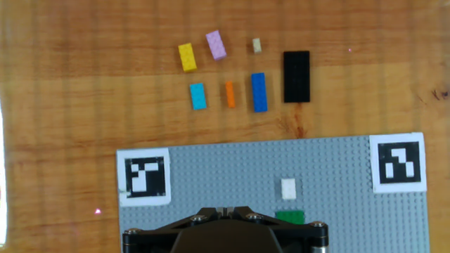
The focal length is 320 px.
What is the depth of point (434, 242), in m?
0.39
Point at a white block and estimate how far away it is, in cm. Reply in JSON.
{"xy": [287, 187], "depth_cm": 38.9}
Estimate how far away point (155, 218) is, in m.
0.40
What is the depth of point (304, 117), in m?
0.40
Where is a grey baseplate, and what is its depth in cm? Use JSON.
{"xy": [337, 210], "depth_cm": 39.3}
